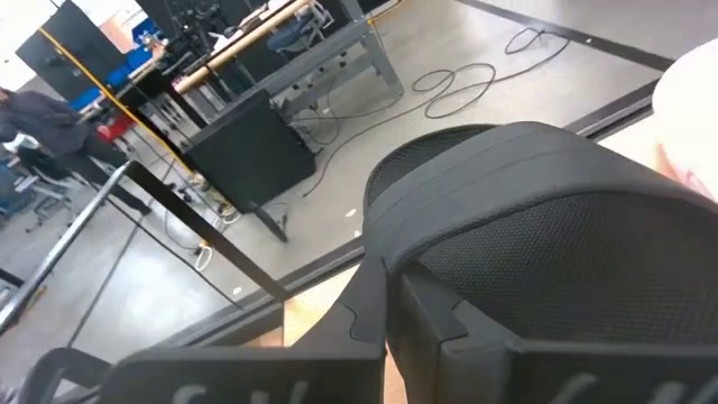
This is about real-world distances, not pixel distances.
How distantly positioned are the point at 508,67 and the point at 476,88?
8.57 inches

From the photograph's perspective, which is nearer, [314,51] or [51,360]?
[51,360]

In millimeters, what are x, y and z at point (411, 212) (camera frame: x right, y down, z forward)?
(16, 3, 109)

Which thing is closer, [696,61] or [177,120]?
[696,61]

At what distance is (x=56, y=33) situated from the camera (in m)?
2.250

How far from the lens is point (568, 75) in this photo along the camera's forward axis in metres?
1.782

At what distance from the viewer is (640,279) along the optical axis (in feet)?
0.399

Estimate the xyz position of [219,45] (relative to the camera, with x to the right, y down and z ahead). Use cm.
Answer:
(-89.0, -102.6, 234.2)

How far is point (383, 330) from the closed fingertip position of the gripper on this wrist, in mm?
47

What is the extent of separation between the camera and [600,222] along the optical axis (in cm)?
12.3

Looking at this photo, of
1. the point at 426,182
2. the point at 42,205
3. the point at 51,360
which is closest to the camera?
the point at 426,182

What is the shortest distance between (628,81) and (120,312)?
122.79 inches

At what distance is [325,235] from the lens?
1.862m

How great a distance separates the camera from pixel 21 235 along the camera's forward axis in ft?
12.833

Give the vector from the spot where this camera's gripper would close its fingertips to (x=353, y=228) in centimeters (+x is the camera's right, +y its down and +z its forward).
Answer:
(-2.4, 10.2, 167.9)

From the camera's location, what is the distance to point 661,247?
0.387 feet

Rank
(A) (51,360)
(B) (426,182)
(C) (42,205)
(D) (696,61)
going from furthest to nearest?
1. (C) (42,205)
2. (A) (51,360)
3. (D) (696,61)
4. (B) (426,182)

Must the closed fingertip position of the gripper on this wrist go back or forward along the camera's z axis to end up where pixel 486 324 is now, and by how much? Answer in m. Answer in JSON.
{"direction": "back", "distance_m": 0.045}

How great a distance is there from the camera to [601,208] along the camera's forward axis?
12.3 centimetres

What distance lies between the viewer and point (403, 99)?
8.153ft

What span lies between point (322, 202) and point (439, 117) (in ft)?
2.740

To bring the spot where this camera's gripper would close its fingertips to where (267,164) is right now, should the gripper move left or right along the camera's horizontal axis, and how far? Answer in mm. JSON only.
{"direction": "left", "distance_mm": 570}

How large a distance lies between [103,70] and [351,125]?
5.552 feet

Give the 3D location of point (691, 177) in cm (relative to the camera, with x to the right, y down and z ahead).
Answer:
(15.0, -1.2, 16.1)

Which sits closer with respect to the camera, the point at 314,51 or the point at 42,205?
the point at 314,51

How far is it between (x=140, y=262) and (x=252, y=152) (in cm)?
139.9

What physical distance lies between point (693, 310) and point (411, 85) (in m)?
2.632
